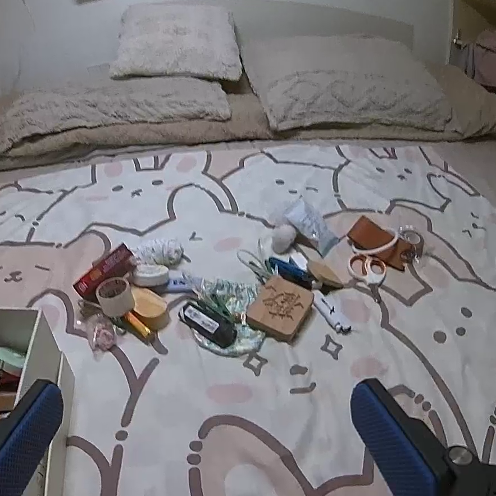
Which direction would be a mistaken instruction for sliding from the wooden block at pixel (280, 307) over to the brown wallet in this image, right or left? Left
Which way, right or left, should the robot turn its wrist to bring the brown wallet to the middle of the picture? Right
